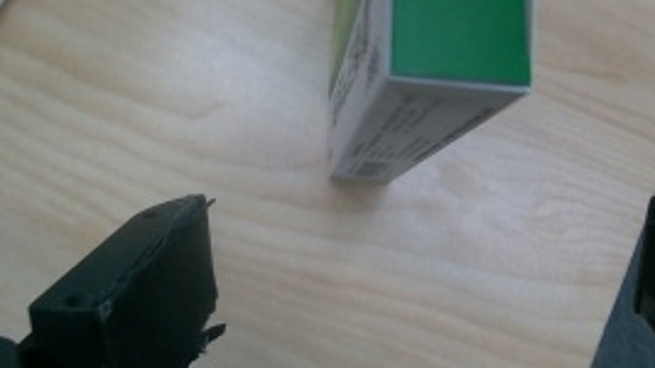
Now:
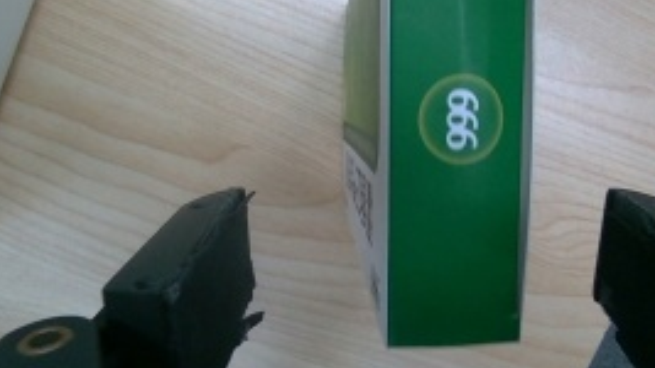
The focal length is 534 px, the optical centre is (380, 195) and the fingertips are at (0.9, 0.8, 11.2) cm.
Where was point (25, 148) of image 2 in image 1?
out of view
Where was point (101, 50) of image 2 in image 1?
[96, 3]
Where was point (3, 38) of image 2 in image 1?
out of view
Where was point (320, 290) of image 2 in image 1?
[297, 263]
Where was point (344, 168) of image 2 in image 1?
[329, 115]
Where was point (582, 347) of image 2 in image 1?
[581, 343]
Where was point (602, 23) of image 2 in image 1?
[575, 16]
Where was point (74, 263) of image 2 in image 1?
[28, 218]
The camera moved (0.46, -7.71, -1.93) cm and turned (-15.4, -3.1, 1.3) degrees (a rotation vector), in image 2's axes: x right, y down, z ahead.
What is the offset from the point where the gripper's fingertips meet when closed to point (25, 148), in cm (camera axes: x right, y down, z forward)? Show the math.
Same point in image 1: out of view, so can't triangulate
Depth by eye ~ 22.8 cm
Right of the camera = (x - centre x) * depth / focal length = (25 - 380) * 22.8 / 534 = -15.2 cm
Down from the camera = (y - centre y) * depth / focal length = (148 - 195) * 22.8 / 534 = -2.0 cm
From the fingertips = (right, down, depth) - fingertips = (-15.2, -2.0, 22.8) - (0.9, 0.8, 11.2) = (-16.1, -2.8, 11.6) cm
Between the fingers? no
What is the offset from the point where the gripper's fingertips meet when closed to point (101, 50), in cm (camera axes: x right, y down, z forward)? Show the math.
Same point in image 1: (96, 3)
Lens distortion: small
Corrected for the turn = (96, 3) rotated by (15.4, 3.1, -1.3) degrees = (88, -165)
Disparity in y = -165 - 50 = -215 px
Pixels from centre = -165 - 195 = -360 px
Depth = (focal length * move down - pixels from centre * move ahead) / disparity = (534 * (-7.71) - (-360) * (-1.93)) / (-215) = (-4117.14 - 694.8) / (-215) = -4811.94 / (-215) = 22.4 cm
Right of the camera = (x - centre x) * depth / focal length = (101 - 380) * 22.4 / 534 = -11.7 cm
Down from the camera = (y - centre y) * depth / focal length = (50 - 195) * 22.4 / 534 = -6.1 cm
From the fingertips = (right, down, depth) - fingertips = (-11.7, -6.1, 22.4) - (0.9, 0.8, 11.2) = (-12.6, -6.9, 11.2) cm
Between the fingers? no
